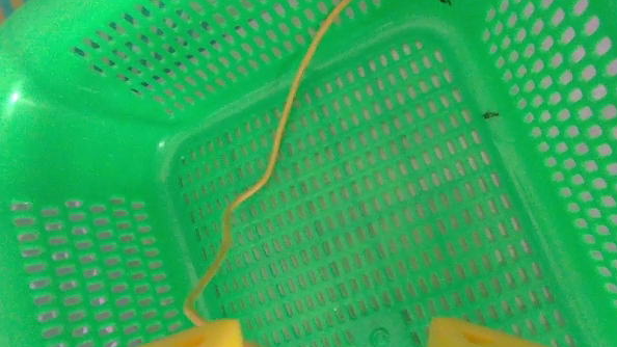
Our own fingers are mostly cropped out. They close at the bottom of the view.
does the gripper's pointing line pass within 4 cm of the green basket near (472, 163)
Nope.

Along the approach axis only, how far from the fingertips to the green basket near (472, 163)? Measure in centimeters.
Approx. 11.8 cm.

